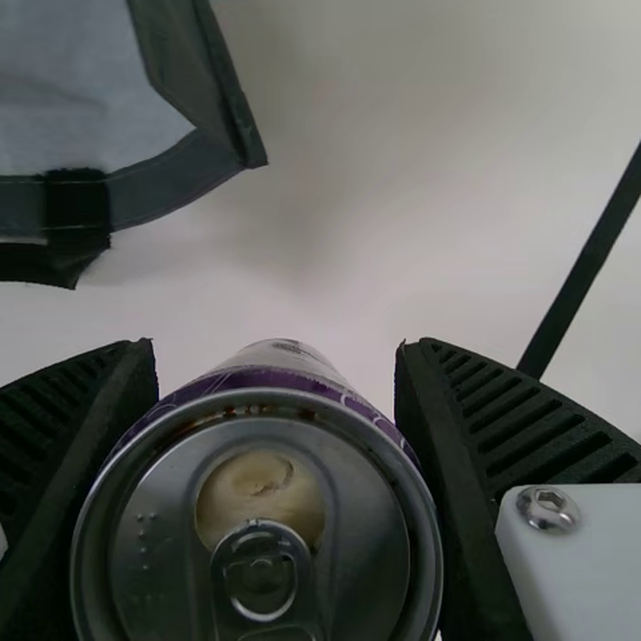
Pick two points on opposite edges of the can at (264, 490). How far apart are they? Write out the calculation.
Physical size ~ 5.0 cm
Edge pixels: (91, 490), (426, 490)
Size in the image = 426 - 91 = 335 px
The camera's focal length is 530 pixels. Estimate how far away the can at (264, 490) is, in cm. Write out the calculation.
Depth = focal length * physical size / size in the image = 530 * 5.0 / 335 = 7.9 cm
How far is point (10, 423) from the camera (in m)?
0.084
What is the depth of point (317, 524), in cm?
8.1
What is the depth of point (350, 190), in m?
0.343
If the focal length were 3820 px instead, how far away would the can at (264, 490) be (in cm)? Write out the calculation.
Depth = focal length * physical size / size in the image = 3820 * 5.0 / 335 = 57.0 cm
